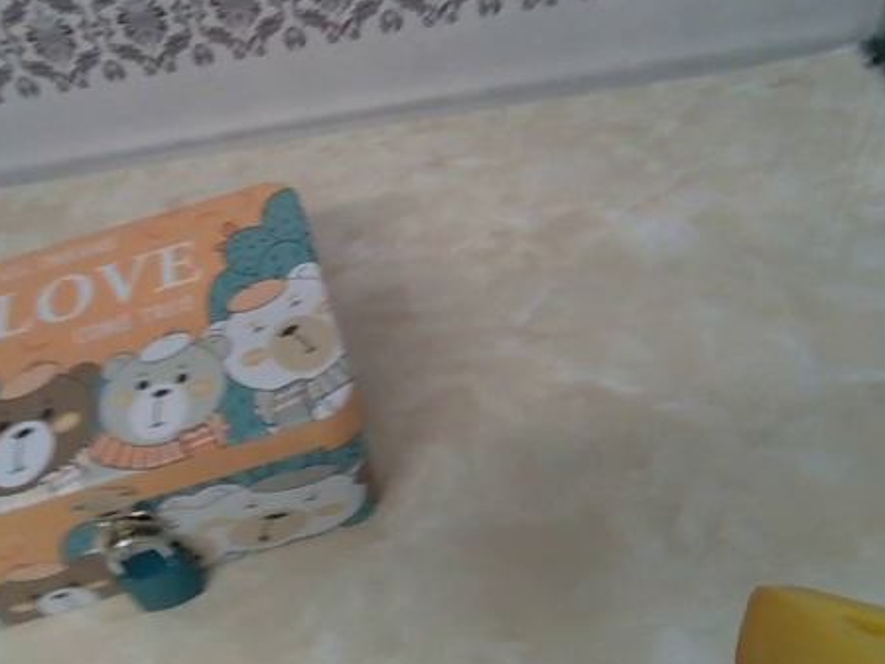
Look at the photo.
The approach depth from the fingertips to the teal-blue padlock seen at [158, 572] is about 5 inches.
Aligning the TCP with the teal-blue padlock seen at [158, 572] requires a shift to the left.
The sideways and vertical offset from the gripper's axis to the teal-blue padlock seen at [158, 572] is 3 inches left and 5 inches down.
